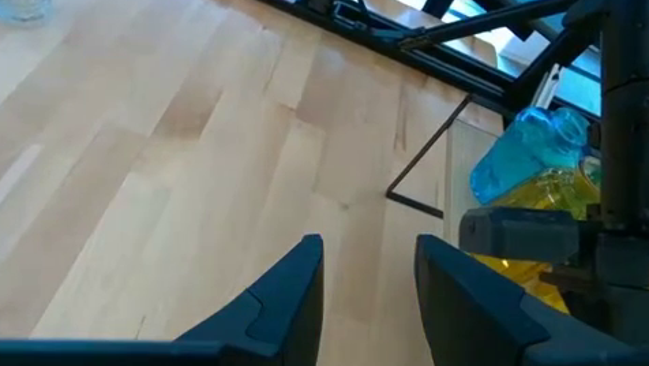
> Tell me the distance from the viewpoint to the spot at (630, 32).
0.193 meters
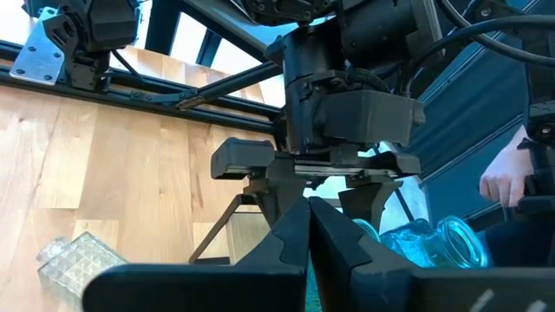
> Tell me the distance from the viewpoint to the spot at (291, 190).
0.202 meters
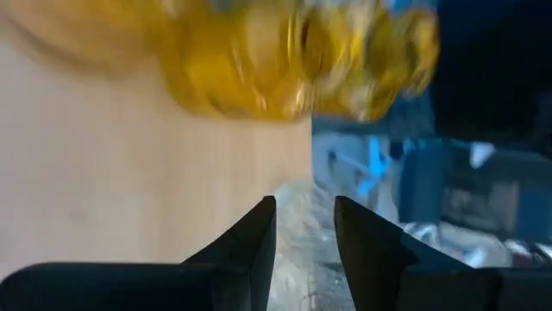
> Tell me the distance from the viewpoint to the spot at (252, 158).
0.204 meters
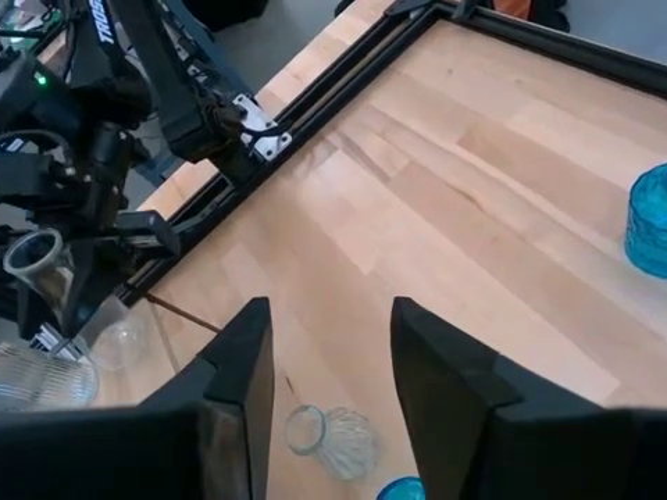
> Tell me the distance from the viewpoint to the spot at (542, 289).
0.443 meters
